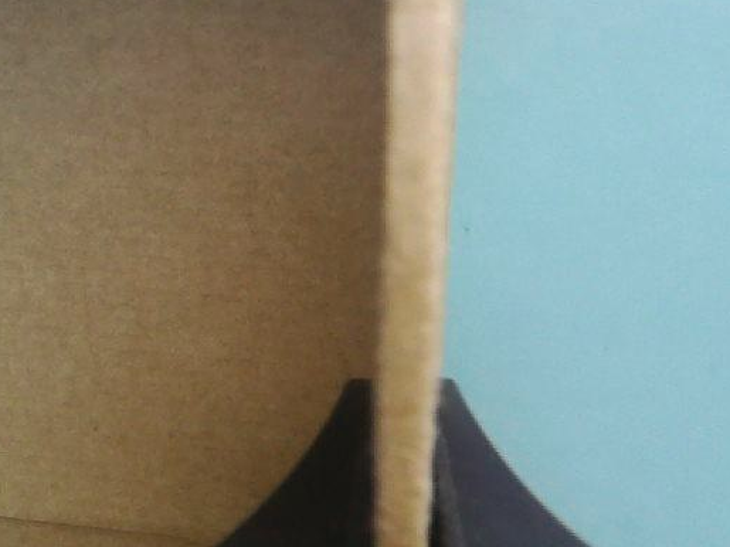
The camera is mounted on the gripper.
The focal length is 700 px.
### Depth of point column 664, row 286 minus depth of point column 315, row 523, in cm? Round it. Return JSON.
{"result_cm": 34}

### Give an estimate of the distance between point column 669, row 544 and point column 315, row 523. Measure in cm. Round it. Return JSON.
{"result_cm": 37}

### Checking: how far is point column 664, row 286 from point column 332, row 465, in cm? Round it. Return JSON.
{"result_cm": 37}

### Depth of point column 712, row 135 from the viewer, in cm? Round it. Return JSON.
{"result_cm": 44}

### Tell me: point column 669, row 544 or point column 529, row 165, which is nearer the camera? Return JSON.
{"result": "point column 669, row 544"}

